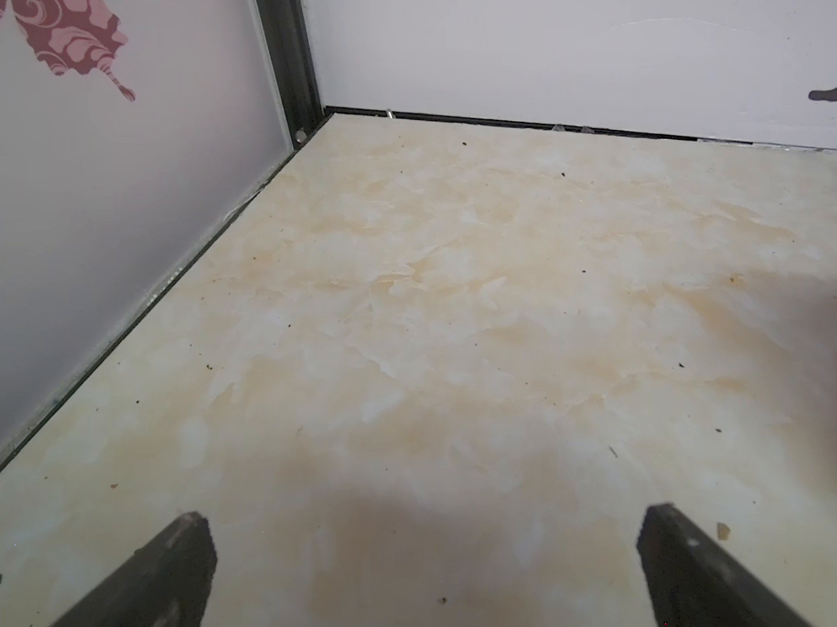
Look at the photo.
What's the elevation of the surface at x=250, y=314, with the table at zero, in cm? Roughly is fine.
approximately 0 centimetres
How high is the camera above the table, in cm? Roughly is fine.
approximately 19 centimetres
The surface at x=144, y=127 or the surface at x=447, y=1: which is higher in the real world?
the surface at x=447, y=1
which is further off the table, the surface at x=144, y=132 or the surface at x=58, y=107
the surface at x=58, y=107
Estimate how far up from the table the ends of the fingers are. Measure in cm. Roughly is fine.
approximately 9 centimetres
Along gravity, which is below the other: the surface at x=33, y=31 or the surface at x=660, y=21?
the surface at x=660, y=21
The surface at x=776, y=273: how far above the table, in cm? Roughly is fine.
approximately 0 centimetres
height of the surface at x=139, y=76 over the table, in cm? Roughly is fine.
approximately 8 centimetres
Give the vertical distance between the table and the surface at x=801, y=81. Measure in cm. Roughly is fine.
approximately 4 centimetres
